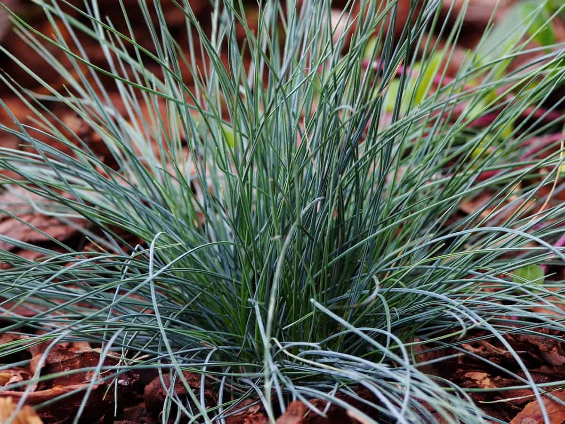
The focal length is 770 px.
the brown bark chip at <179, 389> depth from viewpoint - 40.3 centimetres
